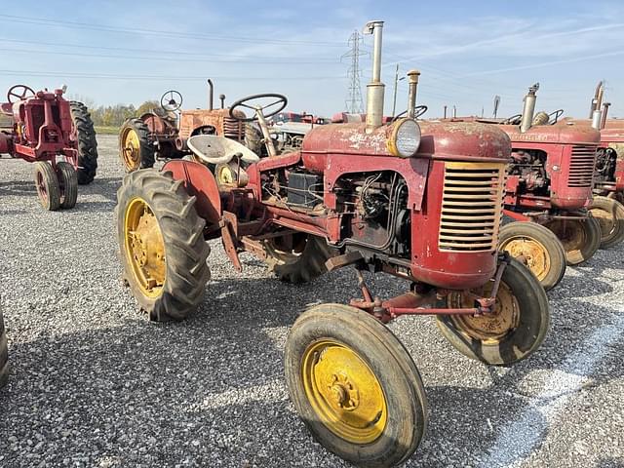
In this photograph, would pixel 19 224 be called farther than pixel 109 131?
No

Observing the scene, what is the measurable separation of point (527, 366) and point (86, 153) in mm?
8618

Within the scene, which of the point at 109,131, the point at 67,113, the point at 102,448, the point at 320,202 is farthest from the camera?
the point at 109,131

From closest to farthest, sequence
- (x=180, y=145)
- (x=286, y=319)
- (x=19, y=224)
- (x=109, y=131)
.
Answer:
(x=286, y=319)
(x=19, y=224)
(x=180, y=145)
(x=109, y=131)

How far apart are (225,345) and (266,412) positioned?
2.57 feet

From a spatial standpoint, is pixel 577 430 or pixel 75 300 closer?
pixel 577 430

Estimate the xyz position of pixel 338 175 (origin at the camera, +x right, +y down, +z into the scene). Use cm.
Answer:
(15, -34, 266)

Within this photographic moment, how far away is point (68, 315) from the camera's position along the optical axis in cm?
354

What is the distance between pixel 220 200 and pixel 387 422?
207 centimetres

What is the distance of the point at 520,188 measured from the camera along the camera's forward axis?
5.55 metres

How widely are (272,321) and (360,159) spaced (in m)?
1.64

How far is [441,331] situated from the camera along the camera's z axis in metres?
3.43

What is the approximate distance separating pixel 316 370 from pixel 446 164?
1215 mm

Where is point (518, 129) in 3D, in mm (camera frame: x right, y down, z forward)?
(2466, -1253, 5559)

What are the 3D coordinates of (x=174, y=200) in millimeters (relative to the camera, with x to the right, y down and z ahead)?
(-967, -236, 3258)

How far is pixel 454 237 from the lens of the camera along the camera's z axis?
223 centimetres

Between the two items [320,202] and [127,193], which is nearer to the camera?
[320,202]

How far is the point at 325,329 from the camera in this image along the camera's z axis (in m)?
2.20

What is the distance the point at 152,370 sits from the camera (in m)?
2.85

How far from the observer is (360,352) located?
2090 mm

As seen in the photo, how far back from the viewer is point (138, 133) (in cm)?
948

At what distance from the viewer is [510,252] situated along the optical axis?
4758 mm

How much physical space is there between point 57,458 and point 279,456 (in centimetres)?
101
